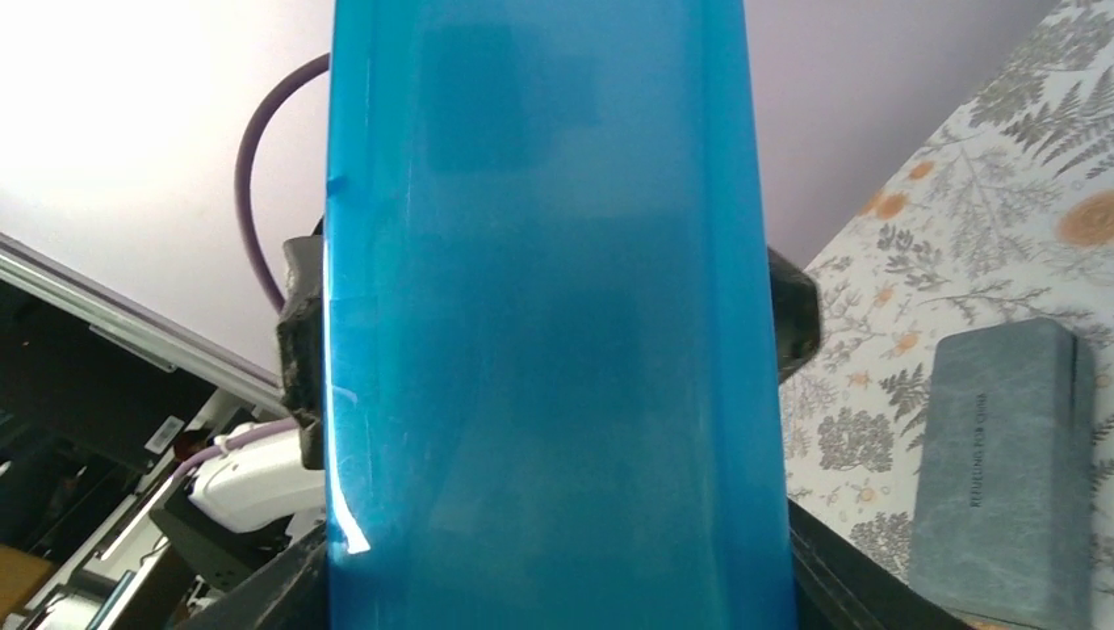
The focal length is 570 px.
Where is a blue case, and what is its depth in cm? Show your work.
Location: (555, 465)
Edge pixels: (326, 315), (770, 315)
Span in pixels = 770 − 326 = 444 px
Actual span ≈ 5.7 cm
Distance = focal length × actual span / span in pixels = 570 × 5.7 / 444 = 7.3 cm
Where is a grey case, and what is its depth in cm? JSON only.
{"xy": [1000, 563], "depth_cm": 26.5}
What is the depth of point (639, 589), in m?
0.067
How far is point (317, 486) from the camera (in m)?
0.358
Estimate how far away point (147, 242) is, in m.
0.655
